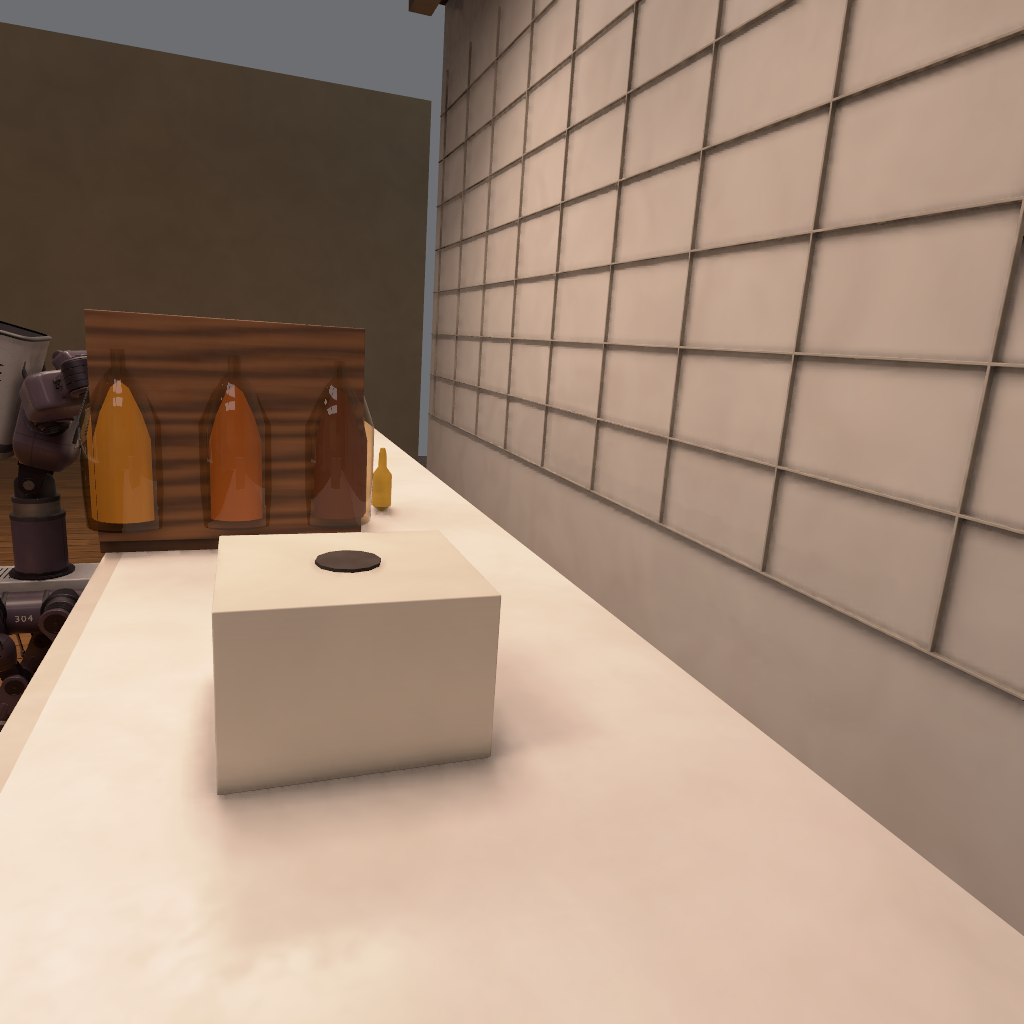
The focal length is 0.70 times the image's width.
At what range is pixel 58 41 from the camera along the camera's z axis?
6.762 m

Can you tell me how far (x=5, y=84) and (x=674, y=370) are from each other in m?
7.448

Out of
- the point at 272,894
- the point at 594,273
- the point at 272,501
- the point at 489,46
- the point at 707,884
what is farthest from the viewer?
the point at 489,46

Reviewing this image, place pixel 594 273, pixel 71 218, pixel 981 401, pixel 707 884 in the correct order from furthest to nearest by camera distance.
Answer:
pixel 71 218 → pixel 594 273 → pixel 981 401 → pixel 707 884

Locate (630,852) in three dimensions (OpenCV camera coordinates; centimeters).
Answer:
(13.2, 37.8, 80.9)

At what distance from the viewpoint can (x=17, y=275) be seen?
7077mm

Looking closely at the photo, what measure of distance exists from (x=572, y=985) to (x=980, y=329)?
1.572m

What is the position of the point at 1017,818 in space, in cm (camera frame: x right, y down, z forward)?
(105.5, 64.0, 152.0)

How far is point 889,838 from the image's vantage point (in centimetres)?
86.3

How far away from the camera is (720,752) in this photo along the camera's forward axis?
1025 millimetres

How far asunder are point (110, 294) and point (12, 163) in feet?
4.451

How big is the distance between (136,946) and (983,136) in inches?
79.50

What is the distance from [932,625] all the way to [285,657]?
4.966 feet

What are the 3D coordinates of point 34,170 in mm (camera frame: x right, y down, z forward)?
(-4544, -3250, 6929)

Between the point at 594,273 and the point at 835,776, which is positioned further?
the point at 594,273

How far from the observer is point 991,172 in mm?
1549

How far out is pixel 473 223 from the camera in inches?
195.73

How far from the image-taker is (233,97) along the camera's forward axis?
7337 mm

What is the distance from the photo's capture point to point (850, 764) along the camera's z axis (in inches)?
76.33

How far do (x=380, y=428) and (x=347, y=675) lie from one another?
795.9cm

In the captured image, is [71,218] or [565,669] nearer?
[565,669]

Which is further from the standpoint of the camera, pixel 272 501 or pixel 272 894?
pixel 272 501

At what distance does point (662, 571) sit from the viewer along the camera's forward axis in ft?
9.171
